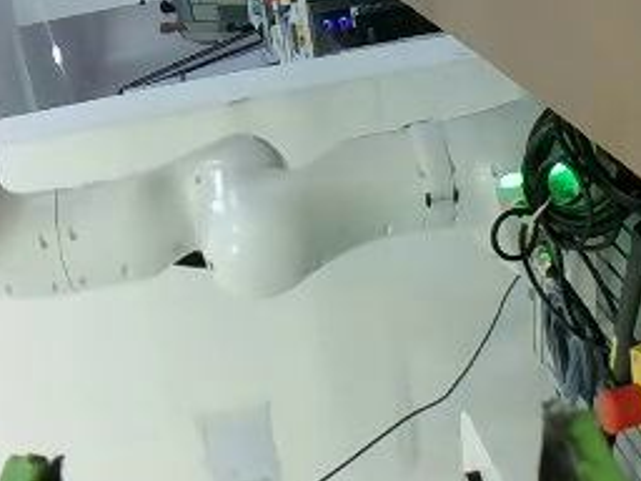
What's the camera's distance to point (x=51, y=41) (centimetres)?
Around 500.9 cm.
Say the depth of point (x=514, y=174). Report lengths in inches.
It's about 35.3 in away.
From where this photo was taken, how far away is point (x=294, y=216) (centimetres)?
86.7 cm.
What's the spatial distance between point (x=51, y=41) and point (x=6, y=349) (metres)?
The distance is about 3.723 m.
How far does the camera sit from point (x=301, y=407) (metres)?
Estimated at 1.742 m.
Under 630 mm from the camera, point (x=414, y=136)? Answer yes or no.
No
